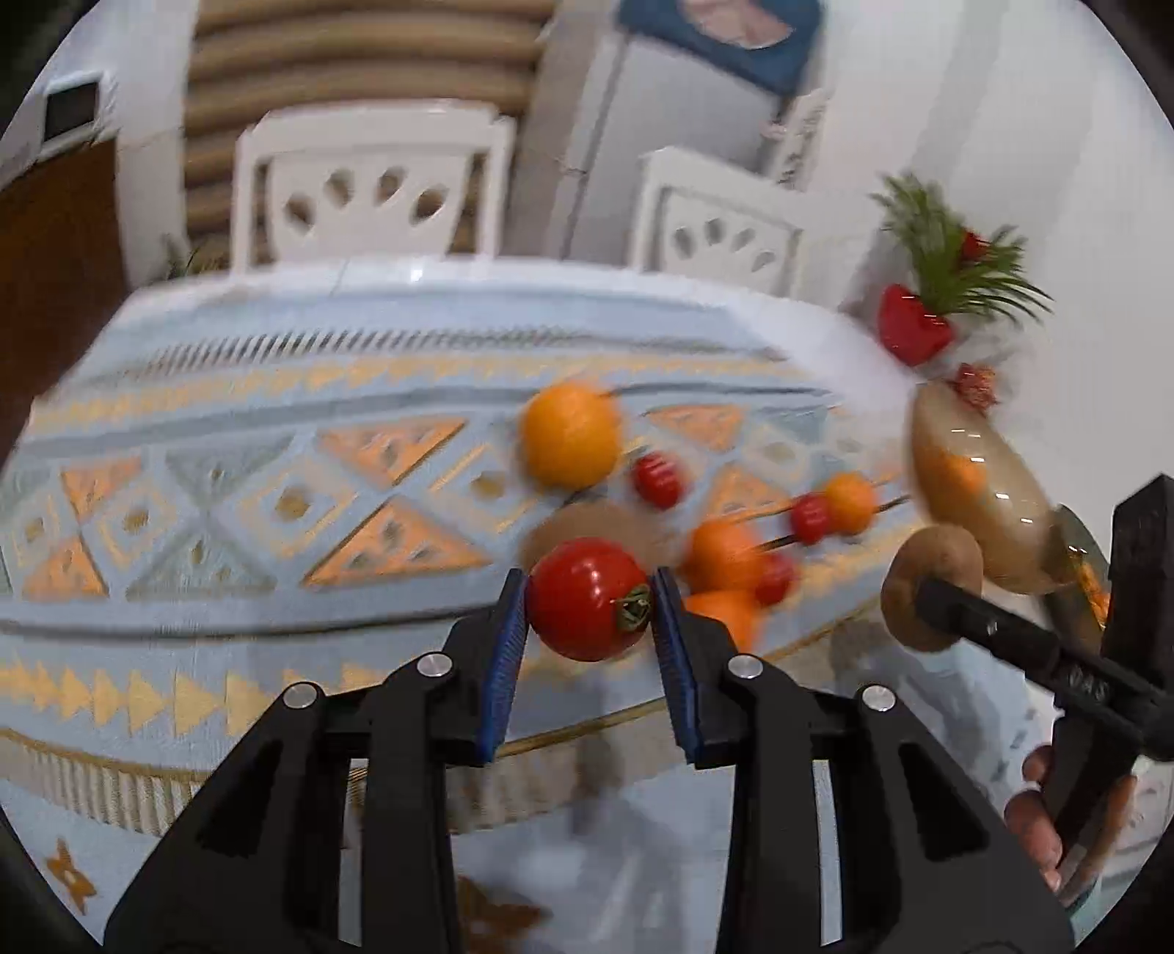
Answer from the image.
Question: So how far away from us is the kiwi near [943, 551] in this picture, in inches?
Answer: 5.8 inches

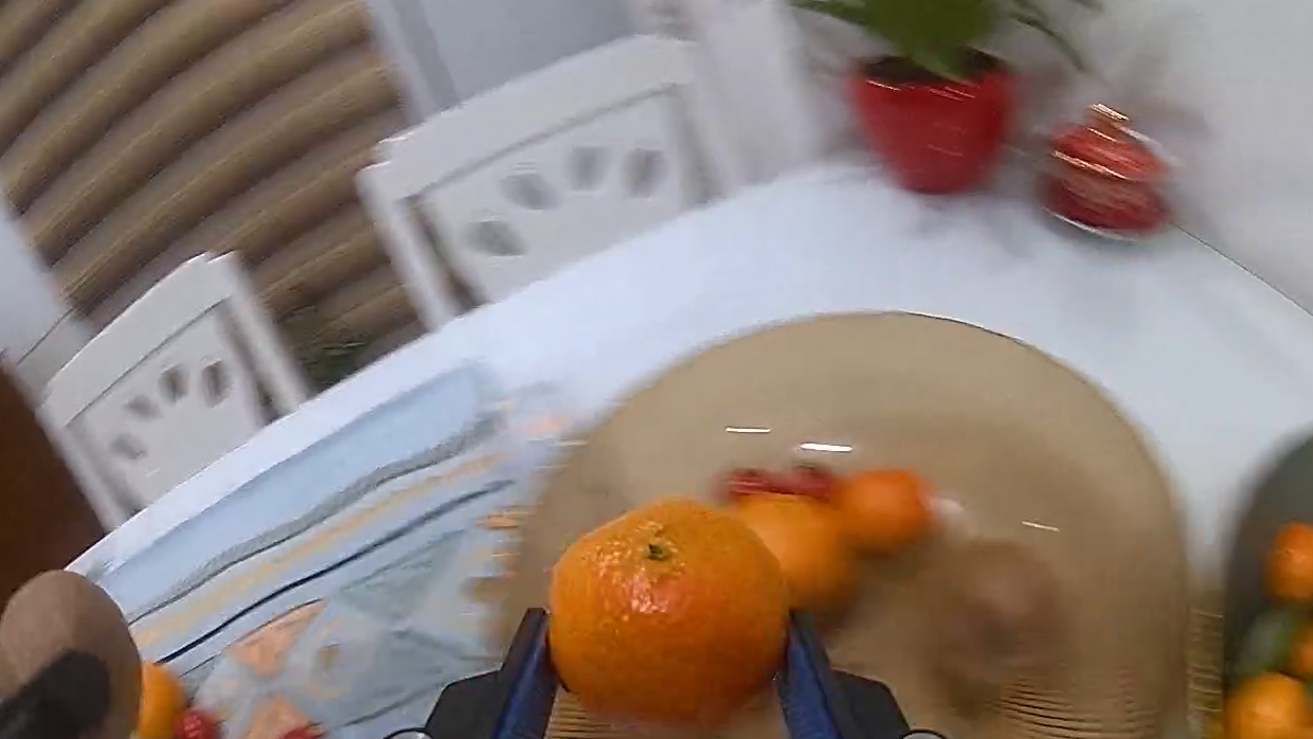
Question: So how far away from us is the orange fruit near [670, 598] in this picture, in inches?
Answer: 4.0 inches

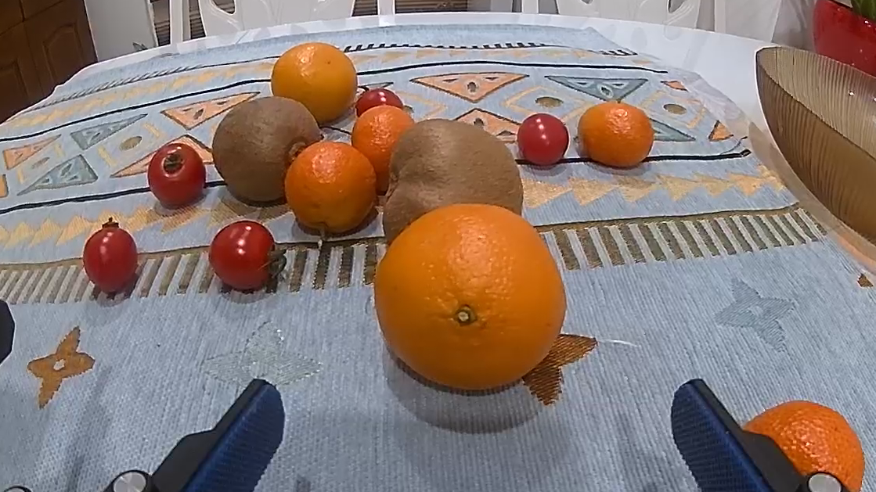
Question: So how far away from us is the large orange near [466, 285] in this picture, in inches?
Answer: 5.0 inches

